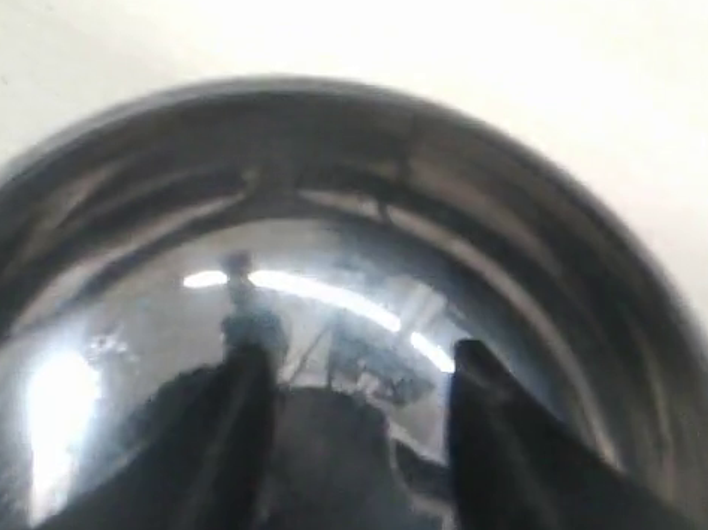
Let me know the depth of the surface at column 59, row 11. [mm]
about 199 mm
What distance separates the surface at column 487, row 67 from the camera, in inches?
about 7.7 in
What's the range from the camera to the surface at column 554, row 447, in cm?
about 8.8 cm
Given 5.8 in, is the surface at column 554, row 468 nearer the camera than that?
yes
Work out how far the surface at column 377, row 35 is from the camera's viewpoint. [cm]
about 19.6 cm
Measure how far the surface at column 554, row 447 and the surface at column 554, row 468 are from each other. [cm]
about 0.6 cm
